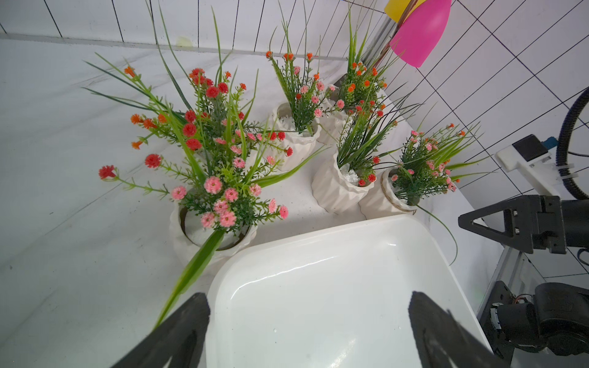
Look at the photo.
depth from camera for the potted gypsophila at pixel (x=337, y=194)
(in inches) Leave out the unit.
13.1
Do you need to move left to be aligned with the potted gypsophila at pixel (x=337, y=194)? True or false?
false
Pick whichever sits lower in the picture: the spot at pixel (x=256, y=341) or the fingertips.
the spot at pixel (x=256, y=341)
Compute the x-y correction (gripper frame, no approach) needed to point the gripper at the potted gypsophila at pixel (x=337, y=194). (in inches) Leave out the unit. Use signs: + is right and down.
2.2, 3.0
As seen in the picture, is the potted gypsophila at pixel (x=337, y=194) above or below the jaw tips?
above
